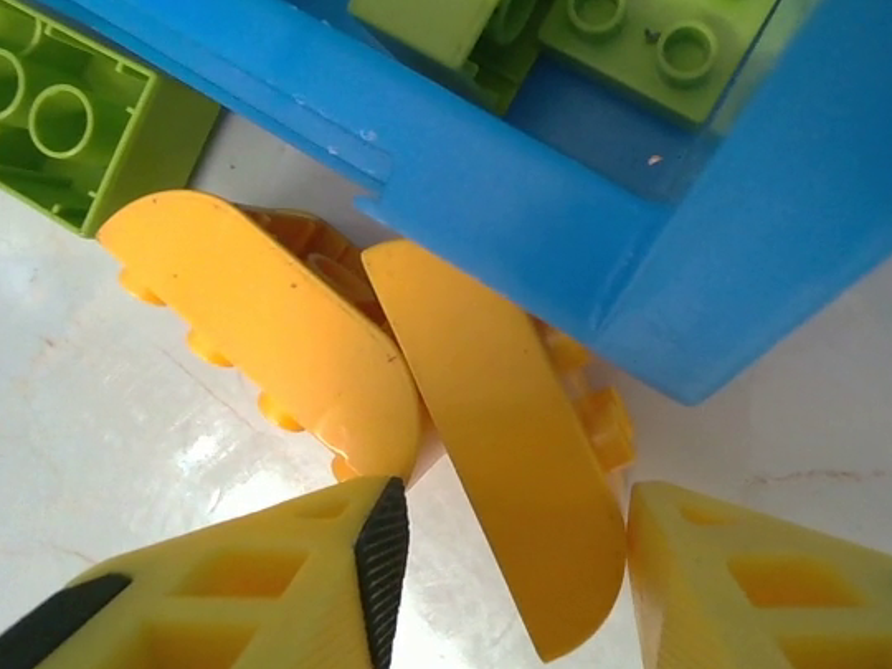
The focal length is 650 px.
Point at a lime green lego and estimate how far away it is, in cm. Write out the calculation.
Pixel: (88, 132)
Edge pixels: (25, 200), (103, 47)
Span in pixels = sqrt((103 - 25)^2 + (200 - 47)^2) = 172 px
True span: about 3.0 cm
Distance = focal length * true span / span in pixels = 650 * 3.0 / 172 = 11.3 cm
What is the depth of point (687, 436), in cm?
11.6
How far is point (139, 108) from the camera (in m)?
0.110
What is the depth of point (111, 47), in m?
0.110
